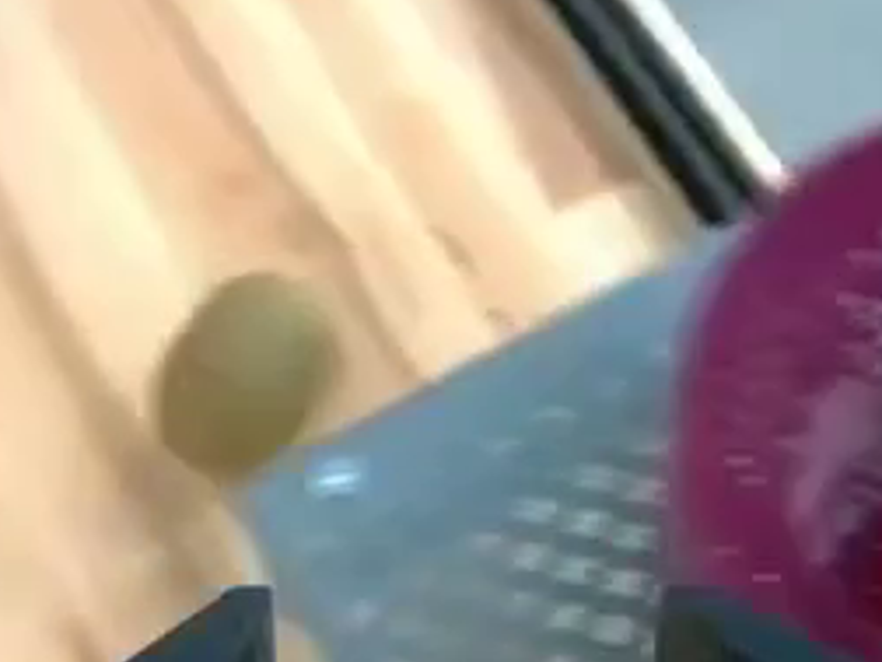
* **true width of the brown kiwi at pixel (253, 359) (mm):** 50
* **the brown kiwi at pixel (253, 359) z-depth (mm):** 368
